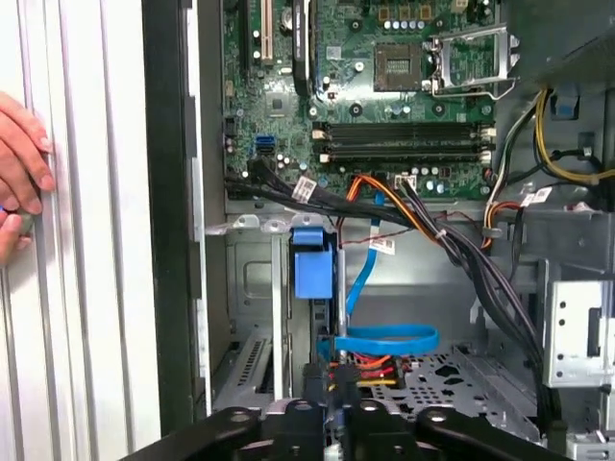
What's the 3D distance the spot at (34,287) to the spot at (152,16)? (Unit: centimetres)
32.3
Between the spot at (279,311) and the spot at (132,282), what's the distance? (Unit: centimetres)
22.6
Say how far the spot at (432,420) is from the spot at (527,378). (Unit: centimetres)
24.6
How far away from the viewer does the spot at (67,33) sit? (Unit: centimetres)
36.6
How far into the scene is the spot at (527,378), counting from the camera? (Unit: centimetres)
29.9
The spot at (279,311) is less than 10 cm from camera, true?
No.
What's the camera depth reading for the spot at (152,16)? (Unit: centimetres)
19.1
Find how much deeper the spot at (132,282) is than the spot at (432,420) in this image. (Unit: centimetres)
27.6
